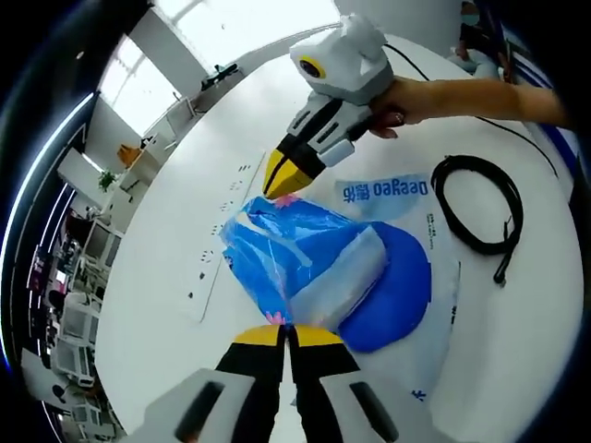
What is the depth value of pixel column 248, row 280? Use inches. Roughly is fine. Close to 5 inches.
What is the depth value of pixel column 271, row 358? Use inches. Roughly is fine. Close to 3 inches.
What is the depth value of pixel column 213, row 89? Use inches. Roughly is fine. Close to 65 inches.
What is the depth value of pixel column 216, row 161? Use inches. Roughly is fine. Close to 16 inches.
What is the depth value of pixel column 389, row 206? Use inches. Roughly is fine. Close to 7 inches.
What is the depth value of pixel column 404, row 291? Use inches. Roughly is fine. Close to 5 inches.
